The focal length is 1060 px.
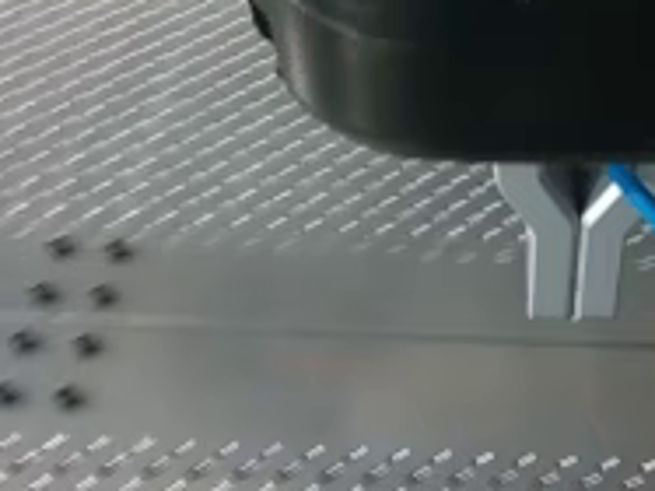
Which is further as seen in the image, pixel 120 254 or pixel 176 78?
pixel 176 78

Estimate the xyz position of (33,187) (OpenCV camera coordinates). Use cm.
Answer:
(-16.1, -3.2, 62.8)

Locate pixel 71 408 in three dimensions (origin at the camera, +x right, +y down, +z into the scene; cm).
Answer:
(-11.9, 7.7, 53.2)

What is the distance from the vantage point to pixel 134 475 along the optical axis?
507 mm

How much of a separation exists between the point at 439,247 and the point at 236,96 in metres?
0.17

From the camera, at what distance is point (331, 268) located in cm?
57.8

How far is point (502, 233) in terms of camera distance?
0.59m

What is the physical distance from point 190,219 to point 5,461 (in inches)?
6.29

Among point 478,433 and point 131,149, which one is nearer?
point 478,433

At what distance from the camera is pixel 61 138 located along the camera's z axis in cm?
65.2

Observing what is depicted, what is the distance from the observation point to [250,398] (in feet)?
1.74

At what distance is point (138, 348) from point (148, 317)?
0.02 metres

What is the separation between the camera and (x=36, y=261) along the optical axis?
0.59 meters

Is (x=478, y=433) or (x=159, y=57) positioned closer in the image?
(x=478, y=433)

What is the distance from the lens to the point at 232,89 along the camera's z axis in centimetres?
67.4

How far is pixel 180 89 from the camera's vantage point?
2.212ft

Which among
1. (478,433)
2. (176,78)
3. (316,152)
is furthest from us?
(176,78)

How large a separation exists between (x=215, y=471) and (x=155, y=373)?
0.211 feet

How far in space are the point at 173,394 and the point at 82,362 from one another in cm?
5.0

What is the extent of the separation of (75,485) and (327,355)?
12.9 centimetres

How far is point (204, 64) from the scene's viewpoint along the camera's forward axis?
0.69 m

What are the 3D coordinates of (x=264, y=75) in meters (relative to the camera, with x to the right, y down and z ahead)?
(-0.039, -0.106, 0.680)

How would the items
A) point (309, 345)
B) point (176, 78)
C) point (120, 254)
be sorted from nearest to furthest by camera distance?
point (309, 345) < point (120, 254) < point (176, 78)
